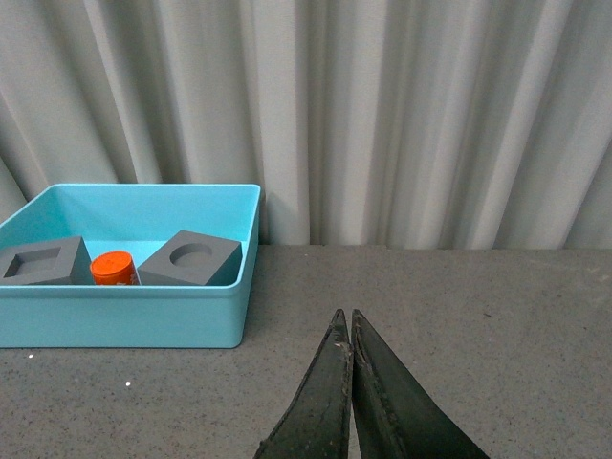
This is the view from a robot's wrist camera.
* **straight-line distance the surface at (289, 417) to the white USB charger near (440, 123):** not found
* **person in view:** false
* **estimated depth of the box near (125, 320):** 40.6 centimetres
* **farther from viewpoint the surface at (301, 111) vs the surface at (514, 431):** the surface at (301, 111)
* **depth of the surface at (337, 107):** 53.2 centimetres
